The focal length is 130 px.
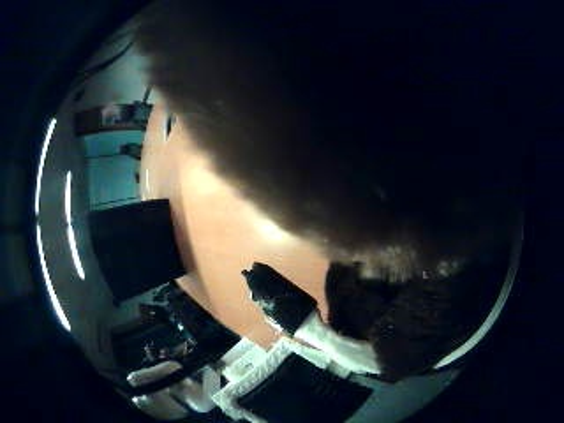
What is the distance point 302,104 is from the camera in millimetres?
96

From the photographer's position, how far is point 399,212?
74 millimetres

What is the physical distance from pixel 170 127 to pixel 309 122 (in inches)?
17.46

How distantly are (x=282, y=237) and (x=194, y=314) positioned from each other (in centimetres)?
134.5

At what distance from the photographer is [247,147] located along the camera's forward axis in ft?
0.442

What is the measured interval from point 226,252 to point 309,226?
0.146m

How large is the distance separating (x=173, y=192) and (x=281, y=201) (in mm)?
343

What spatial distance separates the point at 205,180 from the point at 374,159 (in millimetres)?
219

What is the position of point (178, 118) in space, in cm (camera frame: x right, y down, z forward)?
(-25.8, -23.0, 24.2)

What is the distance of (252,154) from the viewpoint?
132mm

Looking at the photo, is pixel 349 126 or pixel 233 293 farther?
pixel 233 293

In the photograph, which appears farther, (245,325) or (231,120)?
(245,325)

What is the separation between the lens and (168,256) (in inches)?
13.03

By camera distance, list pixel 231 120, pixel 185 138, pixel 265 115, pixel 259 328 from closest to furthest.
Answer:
pixel 265 115
pixel 231 120
pixel 259 328
pixel 185 138

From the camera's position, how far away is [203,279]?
0.288 meters

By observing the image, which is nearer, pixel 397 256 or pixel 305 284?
pixel 397 256

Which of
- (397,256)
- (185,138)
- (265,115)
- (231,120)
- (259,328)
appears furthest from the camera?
(185,138)

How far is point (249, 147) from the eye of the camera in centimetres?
13.3

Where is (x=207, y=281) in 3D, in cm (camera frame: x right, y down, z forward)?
(-18.0, 17.9, 27.7)

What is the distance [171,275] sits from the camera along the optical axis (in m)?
0.334

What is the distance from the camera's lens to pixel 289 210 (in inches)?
4.75

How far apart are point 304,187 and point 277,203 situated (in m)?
0.031

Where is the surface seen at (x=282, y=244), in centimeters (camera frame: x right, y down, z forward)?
(0.3, 3.6, 13.2)
